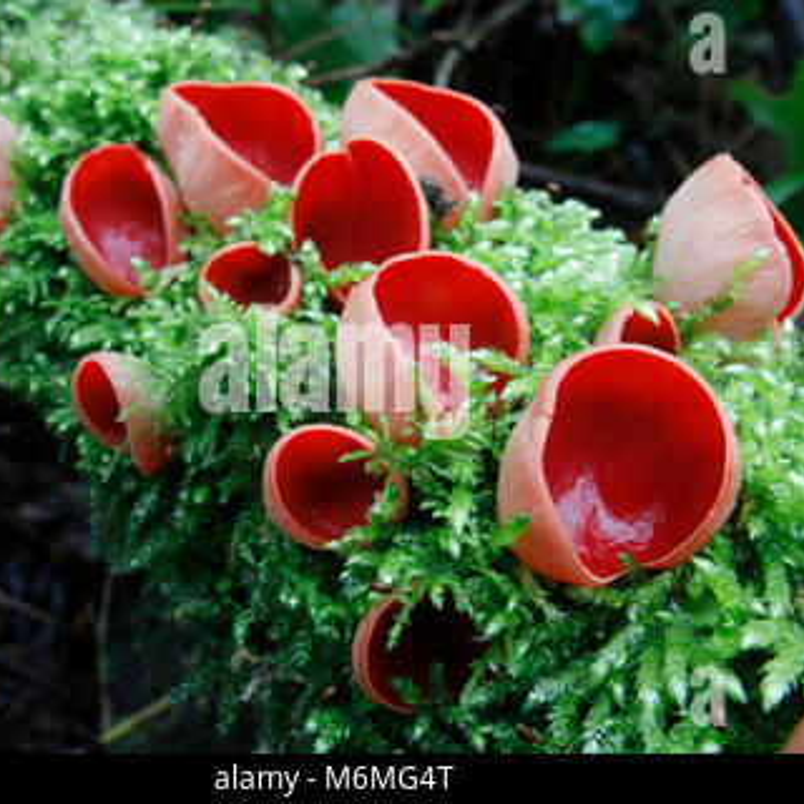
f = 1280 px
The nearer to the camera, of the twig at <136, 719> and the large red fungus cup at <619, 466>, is the large red fungus cup.
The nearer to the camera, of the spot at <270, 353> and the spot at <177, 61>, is the spot at <270, 353>.
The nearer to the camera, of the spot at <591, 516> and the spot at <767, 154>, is the spot at <591, 516>.
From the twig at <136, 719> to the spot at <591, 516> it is 15.9 cm.
